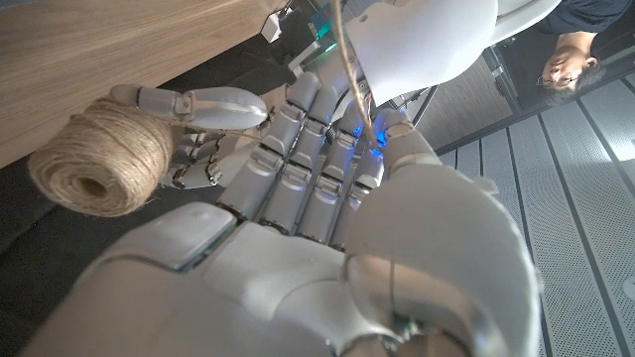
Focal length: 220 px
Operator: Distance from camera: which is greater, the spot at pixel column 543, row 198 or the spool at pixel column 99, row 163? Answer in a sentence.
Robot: Between the spool at pixel column 99, row 163 and the spot at pixel column 543, row 198, the one that lies farther from the camera is the spot at pixel column 543, row 198.
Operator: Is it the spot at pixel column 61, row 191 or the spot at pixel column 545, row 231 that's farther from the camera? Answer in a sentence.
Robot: As for the spot at pixel column 61, row 191 and the spot at pixel column 545, row 231, the farther away is the spot at pixel column 545, row 231.
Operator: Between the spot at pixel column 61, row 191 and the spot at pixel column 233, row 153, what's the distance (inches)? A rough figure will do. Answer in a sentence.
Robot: From the spot at pixel column 61, row 191 to the spot at pixel column 233, row 153 it is 5 in.
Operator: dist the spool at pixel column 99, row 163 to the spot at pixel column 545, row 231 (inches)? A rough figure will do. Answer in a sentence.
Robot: A string stretched from the spool at pixel column 99, row 163 to the spot at pixel column 545, row 231 would measure 67 in.
